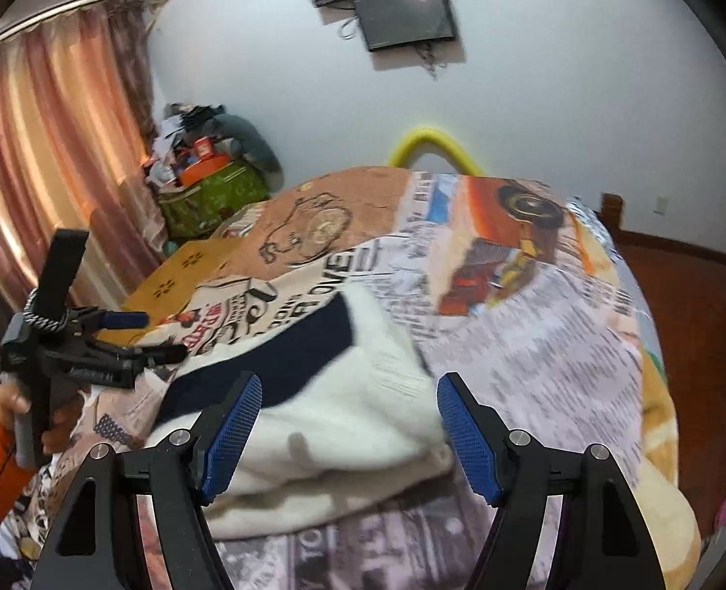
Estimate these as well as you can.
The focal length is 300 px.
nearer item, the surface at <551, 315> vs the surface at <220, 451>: surface at <220, 451>
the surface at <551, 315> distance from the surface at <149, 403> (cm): 50.8
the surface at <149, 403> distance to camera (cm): 32.8
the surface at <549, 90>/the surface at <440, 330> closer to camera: surface at <440, 330>
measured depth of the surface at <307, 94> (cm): 128.0
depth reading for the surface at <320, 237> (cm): 63.2
